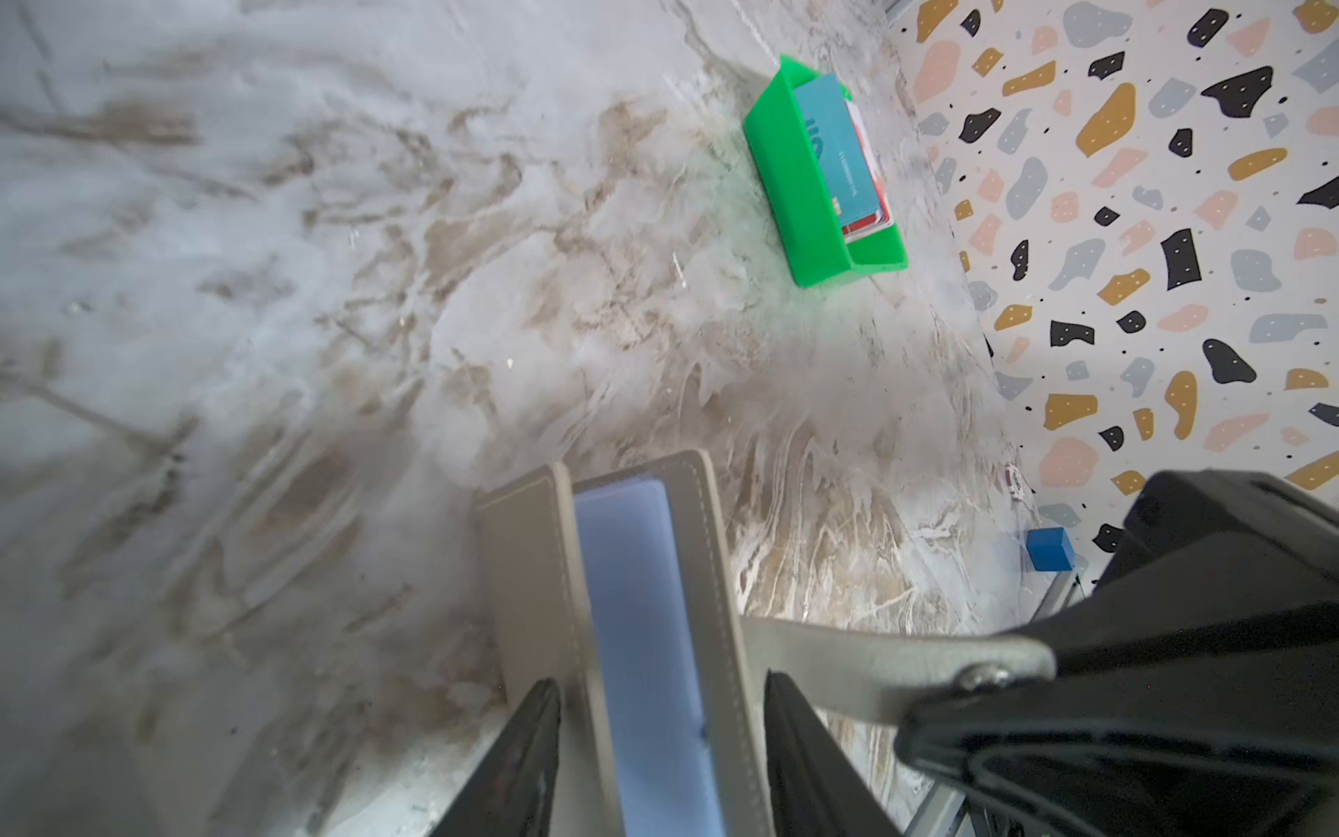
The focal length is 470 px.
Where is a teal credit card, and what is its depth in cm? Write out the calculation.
Pixel: (820, 97)
Edge pixels: (814, 80), (862, 218)
Size in pixels = √((862 − 814)² + (218 − 80)²) = 146 px
Actual size ≈ 8.8 cm
Depth = focal length × actual size ÷ size in pixels = 470 × 8.8 ÷ 146 = 28.3 cm
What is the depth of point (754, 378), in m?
0.263
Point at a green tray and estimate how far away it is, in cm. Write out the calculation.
Pixel: (825, 259)
Edge pixels: (781, 59), (854, 278)
Size in pixels = √((854 − 781)² + (278 − 59)²) = 231 px
Actual size ≈ 12.9 cm
Depth = focal length × actual size ÷ size in pixels = 470 × 12.9 ÷ 231 = 26.2 cm
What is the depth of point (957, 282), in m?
0.533
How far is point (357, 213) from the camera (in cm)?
15.2
